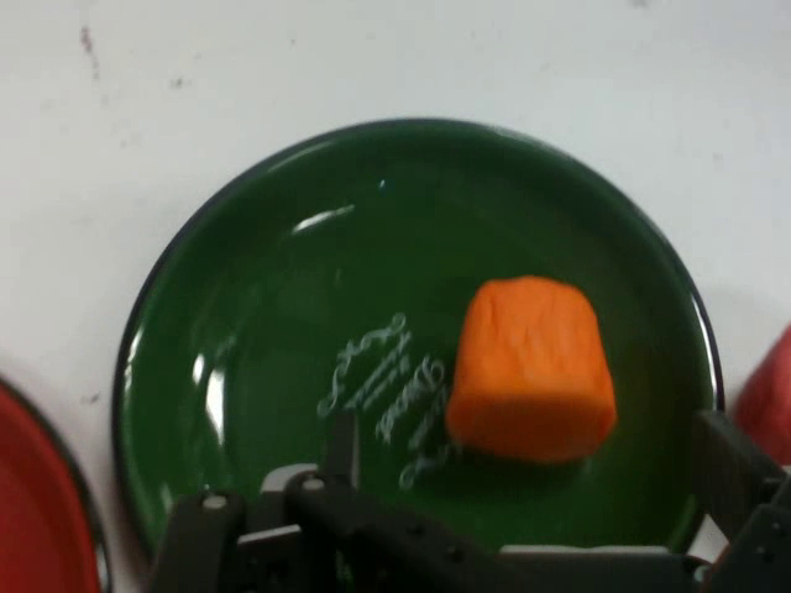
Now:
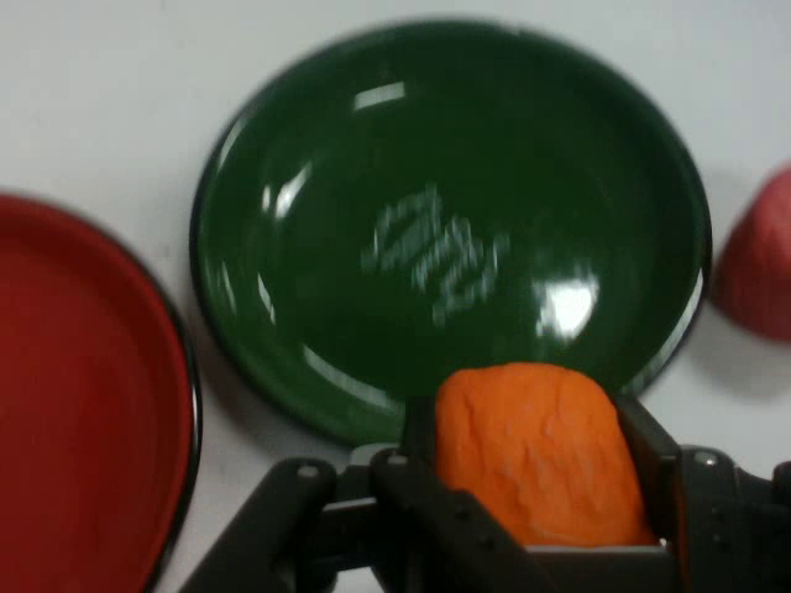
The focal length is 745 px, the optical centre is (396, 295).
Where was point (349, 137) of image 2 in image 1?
[305, 261]
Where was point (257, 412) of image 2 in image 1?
out of view
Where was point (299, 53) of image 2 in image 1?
[253, 161]
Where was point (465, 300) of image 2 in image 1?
[438, 459]
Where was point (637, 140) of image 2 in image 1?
[632, 267]
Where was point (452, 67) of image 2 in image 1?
[422, 180]
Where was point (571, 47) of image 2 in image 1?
[554, 160]
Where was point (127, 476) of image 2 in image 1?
out of view
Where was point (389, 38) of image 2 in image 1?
[349, 151]
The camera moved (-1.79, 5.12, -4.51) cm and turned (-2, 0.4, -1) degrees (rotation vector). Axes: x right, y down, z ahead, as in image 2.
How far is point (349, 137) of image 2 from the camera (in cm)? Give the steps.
Same point in image 1: (305, 261)
Lens distortion: small
Without the rotation = (305, 261) rotated by (2, -0.4, 1) degrees = (300, 233)
Shift in y = 233 − 137 = 96 px
Pixels from centre = 233 − 295 = -62 px
Depth = (focal length × move down − pixels from centre × move ahead) / shift = (745 × 5.12 − (-62) × (-4.51)) / 96 = (3814.4 − 279.62) / 96 = 3534.78 / 96 = 36.8 cm
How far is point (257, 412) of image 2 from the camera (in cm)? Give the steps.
Same point in image 1: out of view, so can't triangulate
Depth ≈ 32.1 cm
